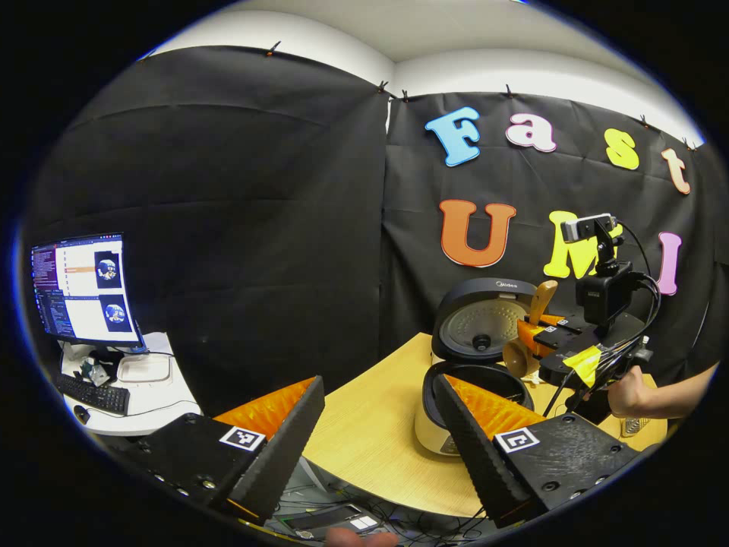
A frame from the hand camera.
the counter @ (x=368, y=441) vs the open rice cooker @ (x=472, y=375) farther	open rice cooker
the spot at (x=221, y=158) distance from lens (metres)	0.59
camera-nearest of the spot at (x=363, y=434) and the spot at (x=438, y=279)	spot at (x=363, y=434)
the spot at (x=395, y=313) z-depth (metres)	1.13
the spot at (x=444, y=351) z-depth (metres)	0.46
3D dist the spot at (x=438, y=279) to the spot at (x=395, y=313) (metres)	0.29
